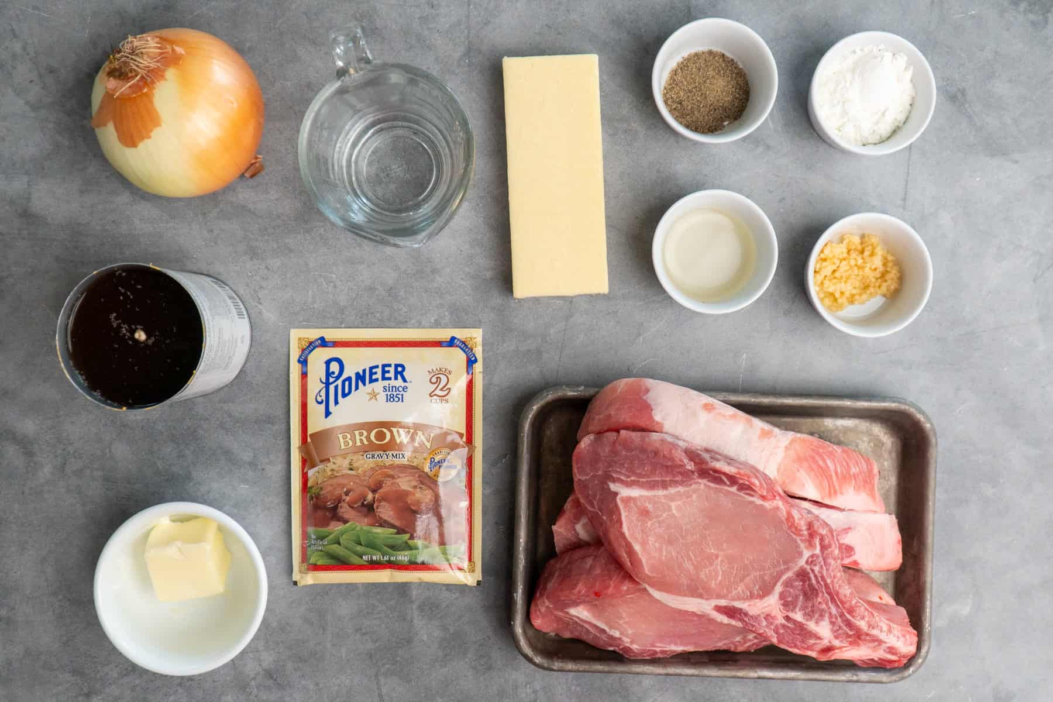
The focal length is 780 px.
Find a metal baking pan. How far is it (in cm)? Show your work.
Position in the image: (802, 415)
Edges: (515, 547), (932, 509)
Apparent span = sqrt((932 - 515)**2 + (547 - 509)**2) = 419 px
Real span ~ 24.0 cm
Depth = focal length * real span / apparent span = 780 * 24.0 / 419 = 44.7 cm
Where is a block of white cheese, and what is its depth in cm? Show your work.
Position in the image: (556, 176)
Edges: (550, 56), (560, 293)
Apparent span = sqrt((560 - 550)**2 + (293 - 56)**2) = 237 px
Real span ~ 13.2 cm
Depth = focal length * real span / apparent span = 780 * 13.2 / 237 = 43.4 cm
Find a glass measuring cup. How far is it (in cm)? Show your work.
Position in the image: (384, 147)
Edges: (340, 30), (420, 244)
Apparent span = sqrt((420 - 340)**2 + (244 - 30)**2) = 228 px
Real span ~ 12.7 cm
Depth = focal length * real span / apparent span = 780 * 12.7 / 228 = 43.4 cm
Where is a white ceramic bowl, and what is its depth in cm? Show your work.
Position in the image: (185, 620)
Edges: (95, 582), (261, 616)
Apparent span = sqrt((261 - 95)**2 + (616 - 582)**2) = 169 px
Real span ~ 9.2 cm
Depth = focal length * real span / apparent span = 780 * 9.2 / 169 = 42.5 cm
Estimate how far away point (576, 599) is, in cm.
41.7
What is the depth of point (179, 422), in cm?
45.6
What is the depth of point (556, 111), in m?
0.43
